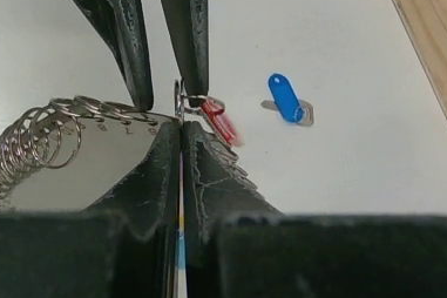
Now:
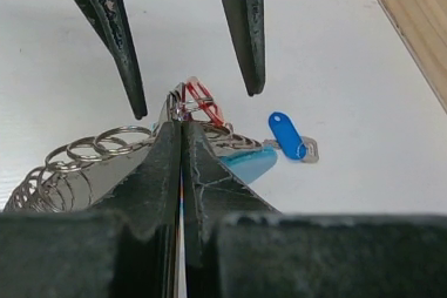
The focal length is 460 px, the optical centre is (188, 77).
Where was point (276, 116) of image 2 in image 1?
[276, 78]
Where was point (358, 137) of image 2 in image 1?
[351, 104]
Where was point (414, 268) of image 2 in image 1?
on the gripper
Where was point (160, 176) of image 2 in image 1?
on the gripper
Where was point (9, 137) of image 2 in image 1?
[10, 80]
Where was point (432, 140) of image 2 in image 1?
[417, 112]
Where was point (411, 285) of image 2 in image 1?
on the gripper
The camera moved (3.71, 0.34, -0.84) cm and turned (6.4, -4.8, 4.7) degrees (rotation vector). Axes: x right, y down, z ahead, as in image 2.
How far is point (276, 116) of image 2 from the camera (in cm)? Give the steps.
Match in image 1: (276, 78)
Lens distortion: small
Without the rotation = (276, 78) rotated by (-6.4, 4.8, -4.7) degrees = (319, 121)
Parallax in x = 319 − 276 = 43 px
Pixels from centre = 319 − 188 = 131 px
Depth = (focal length × move right − pixels from centre × move ahead) ÷ parallax = (460 × 3.71 − 131 × (-0.84)) ÷ 43 = (1706.6 − (-110.04)) ÷ 43 = 1816.64 ÷ 43 = 42.2 cm
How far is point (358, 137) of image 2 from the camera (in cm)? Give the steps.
Match in image 1: (351, 104)
Lens distortion: small
Without the rotation = (351, 104) rotated by (-6.4, 4.8, -4.7) degrees = (402, 142)
Parallax in x = 402 − 358 = 44 px
Pixels from centre = 402 − 188 = 214 px
Depth = (focal length × move right − pixels from centre × move ahead) ÷ parallax = (460 × 3.71 − 214 × (-0.84)) ÷ 44 = (1706.6 − (-179.76)) ÷ 44 = 1886.36 ÷ 44 = 42.9 cm
